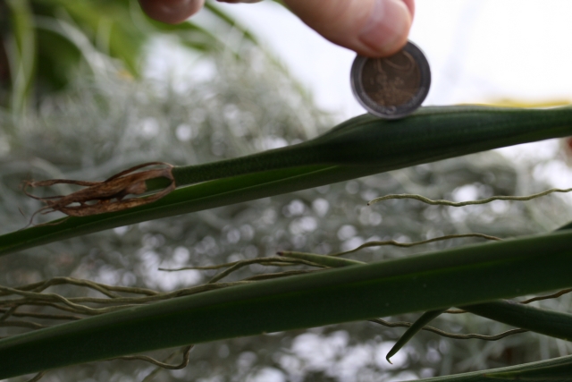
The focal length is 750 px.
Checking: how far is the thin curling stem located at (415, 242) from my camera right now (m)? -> Roughly 0.249 m
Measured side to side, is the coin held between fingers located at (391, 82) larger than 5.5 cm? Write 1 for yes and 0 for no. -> 0
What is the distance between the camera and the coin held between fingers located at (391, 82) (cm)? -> Roughly 23.8 cm
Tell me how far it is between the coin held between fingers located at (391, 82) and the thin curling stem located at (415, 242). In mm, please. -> Roughly 54 mm
